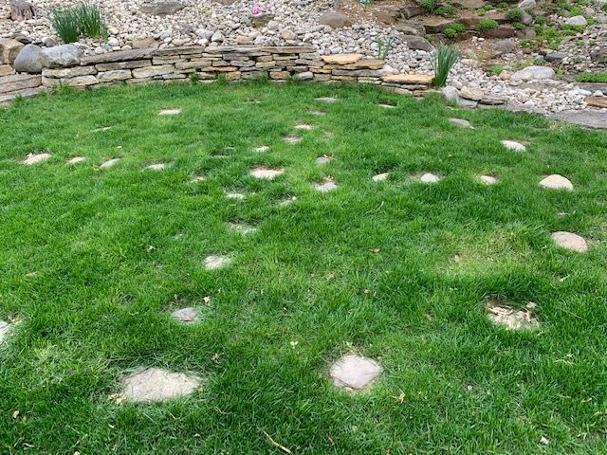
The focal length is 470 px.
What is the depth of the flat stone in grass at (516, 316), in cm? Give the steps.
Opposite edges: (487, 314), (538, 323)
Real span ≈ 24.1 cm
Apparent span = √((538 − 487)² + (323 − 314)²) = 52 px
Depth = focal length × real span ÷ apparent span = 470 × 24.1 ÷ 52 = 217.8 cm
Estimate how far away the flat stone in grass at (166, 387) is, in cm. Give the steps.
Opposite edges: (122, 385), (201, 385)
Real span ≈ 30.9 cm
Apparent span = 201 − 122 = 79 px
Depth = focal length × real span ÷ apparent span = 470 × 30.9 ÷ 79 = 183.8 cm
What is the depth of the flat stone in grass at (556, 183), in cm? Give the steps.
Opposite edges: (538, 182), (573, 185)
Real span ≈ 25.0 cm
Apparent span = √((573 − 538)² + (185 − 182)²) = 35 px
Depth = focal length × real span ÷ apparent span = 470 × 25.0 ÷ 35 = 335.7 cm
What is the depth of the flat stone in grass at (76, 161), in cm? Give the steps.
Opposite edges: (67, 163), (85, 157)
Real span ≈ 16.4 cm
Apparent span = √((85 − 67)² + (163 − 157)²) = 19 px
Depth = focal length × real span ÷ apparent span = 470 × 16.4 ÷ 19 = 405.7 cm
